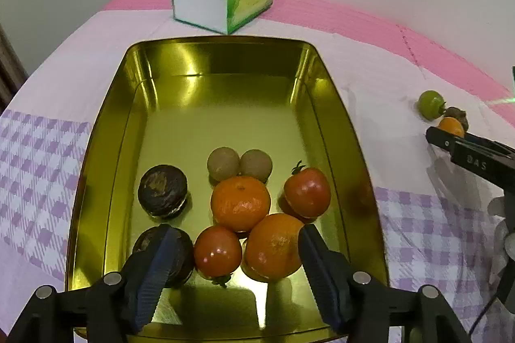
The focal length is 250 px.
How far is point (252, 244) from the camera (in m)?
0.139
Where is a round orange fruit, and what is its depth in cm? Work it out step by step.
Position in the image: (240, 202)
Edge pixels: (210, 204), (270, 204)
Apparent size = 270 - 210 = 60 px
True size ≈ 3.7 cm
Depth = focal length · true size / apparent size = 250 · 3.7 / 60 = 15.4 cm
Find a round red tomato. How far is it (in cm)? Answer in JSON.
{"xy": [308, 193], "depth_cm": 15.9}
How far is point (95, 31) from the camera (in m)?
0.310
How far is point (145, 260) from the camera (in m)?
0.083
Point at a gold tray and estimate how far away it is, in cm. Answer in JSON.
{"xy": [179, 100], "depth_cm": 22.9}
